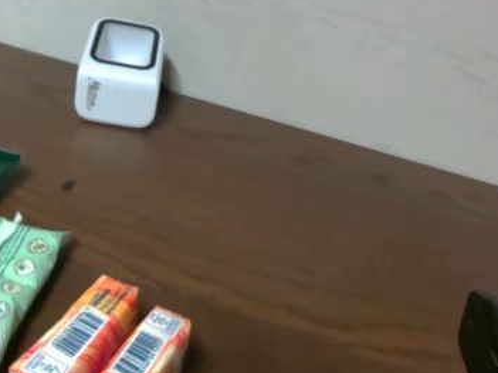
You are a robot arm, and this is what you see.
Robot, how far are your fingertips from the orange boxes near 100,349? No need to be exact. approx. 6in
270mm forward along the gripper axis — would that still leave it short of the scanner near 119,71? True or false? true
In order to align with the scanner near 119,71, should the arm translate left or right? left
